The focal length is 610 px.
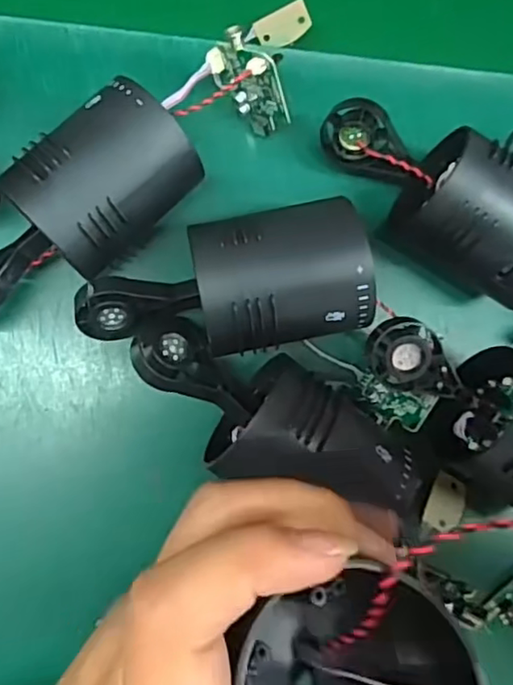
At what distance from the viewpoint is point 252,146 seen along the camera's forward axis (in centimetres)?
28.1

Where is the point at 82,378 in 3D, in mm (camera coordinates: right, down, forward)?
(-76, 16, 265)

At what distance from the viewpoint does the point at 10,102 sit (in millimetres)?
259

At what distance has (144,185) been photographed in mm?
222

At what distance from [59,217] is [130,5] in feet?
0.436

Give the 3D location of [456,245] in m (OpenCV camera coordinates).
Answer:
(0.084, -0.041, 0.261)

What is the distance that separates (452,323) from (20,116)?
224 mm

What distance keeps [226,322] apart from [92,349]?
2.90 inches

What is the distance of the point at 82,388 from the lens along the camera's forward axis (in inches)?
10.42

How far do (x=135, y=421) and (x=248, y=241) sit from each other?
9.8 cm

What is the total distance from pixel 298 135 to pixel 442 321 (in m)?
0.112

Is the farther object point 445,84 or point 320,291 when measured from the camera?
point 445,84

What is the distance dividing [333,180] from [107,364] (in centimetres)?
13.6

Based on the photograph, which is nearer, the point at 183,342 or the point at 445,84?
the point at 183,342

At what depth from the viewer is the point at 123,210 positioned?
0.220m

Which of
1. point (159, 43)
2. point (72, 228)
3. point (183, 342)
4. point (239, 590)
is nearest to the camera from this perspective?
point (239, 590)

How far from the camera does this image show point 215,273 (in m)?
0.222

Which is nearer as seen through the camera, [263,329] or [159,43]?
[263,329]

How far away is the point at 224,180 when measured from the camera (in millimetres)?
278

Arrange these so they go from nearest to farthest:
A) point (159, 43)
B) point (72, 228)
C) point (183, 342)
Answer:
point (72, 228) < point (183, 342) < point (159, 43)

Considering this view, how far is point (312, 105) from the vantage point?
0.289m

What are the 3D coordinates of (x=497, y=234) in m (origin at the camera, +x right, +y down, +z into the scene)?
(0.096, -0.044, 0.250)

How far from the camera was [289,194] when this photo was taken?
284 mm
